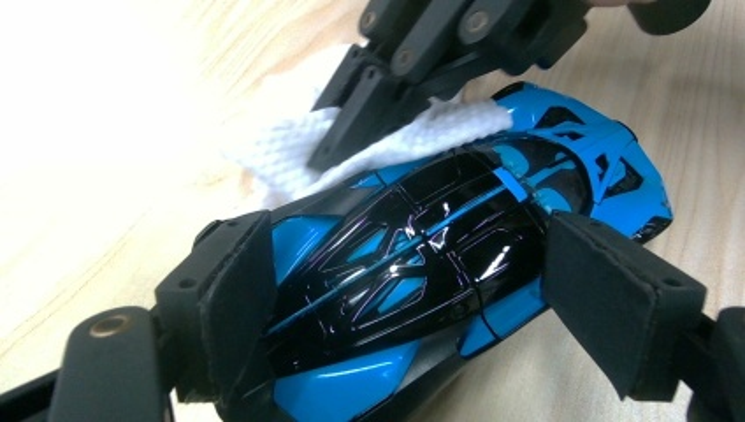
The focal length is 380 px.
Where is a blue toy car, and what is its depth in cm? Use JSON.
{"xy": [410, 248], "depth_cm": 8.7}
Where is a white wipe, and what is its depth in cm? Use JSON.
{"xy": [285, 129], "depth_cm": 11.7}
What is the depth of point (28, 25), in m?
0.185
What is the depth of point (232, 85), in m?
0.167
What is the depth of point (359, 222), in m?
0.092
